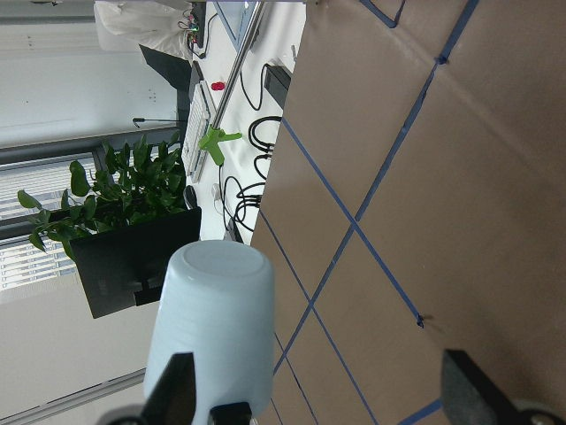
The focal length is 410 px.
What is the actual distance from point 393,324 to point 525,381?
18.2cm

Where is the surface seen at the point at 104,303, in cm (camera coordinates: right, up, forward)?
(-52.8, -26.6, 120.7)

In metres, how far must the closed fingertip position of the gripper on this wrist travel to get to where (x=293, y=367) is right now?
0.793

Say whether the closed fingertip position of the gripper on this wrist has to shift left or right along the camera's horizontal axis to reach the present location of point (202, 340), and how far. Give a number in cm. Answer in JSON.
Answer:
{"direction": "left", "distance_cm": 5.3}

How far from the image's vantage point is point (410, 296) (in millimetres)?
506

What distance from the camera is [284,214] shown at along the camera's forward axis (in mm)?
776

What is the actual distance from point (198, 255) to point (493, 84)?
0.954ft

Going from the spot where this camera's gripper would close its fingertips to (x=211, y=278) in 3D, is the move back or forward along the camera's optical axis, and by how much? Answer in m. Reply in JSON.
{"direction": "forward", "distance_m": 0.053}

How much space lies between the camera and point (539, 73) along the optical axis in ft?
1.040

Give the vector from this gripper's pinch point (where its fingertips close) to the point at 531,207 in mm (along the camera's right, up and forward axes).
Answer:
(197, 62, 186)

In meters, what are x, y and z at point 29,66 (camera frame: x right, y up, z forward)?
(-1.964, 1.121, 3.148)

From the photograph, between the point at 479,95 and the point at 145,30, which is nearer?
the point at 479,95

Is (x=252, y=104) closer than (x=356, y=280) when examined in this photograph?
No

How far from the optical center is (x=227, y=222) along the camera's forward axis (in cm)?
131.4

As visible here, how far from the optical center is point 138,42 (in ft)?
4.897

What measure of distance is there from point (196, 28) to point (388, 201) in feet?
2.999

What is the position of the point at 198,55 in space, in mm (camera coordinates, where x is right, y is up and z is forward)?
(-256, 466, 1221)

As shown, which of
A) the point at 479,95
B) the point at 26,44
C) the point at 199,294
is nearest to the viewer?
the point at 199,294

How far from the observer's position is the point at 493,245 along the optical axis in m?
0.387

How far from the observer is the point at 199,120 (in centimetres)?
125.9

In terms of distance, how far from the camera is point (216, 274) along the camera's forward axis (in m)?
0.215

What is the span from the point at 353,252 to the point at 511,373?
0.253 m

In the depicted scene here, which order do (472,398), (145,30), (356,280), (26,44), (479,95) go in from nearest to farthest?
(472,398)
(479,95)
(356,280)
(145,30)
(26,44)

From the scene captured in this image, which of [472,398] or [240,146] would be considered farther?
[240,146]

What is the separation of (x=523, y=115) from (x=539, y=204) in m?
0.075

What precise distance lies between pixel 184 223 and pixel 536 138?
875mm

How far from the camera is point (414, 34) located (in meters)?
0.416
